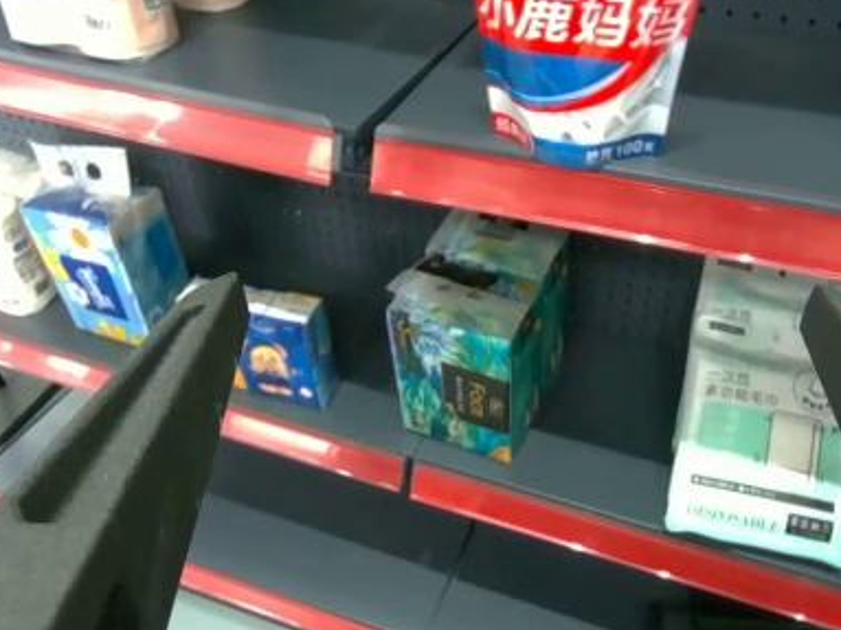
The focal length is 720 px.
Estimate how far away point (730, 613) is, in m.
1.01
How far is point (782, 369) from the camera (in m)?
0.73
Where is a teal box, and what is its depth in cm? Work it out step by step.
Location: (104, 238)
Opposite edges: (57, 284), (172, 229)
Size in pixels = √((172 − 57)² + (284 − 229)²) = 127 px
Real size ≈ 14.8 cm
Distance from the camera = focal length × real size ÷ size in pixels = 720 × 14.8 ÷ 127 = 83.9 cm
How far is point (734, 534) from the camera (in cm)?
68.8
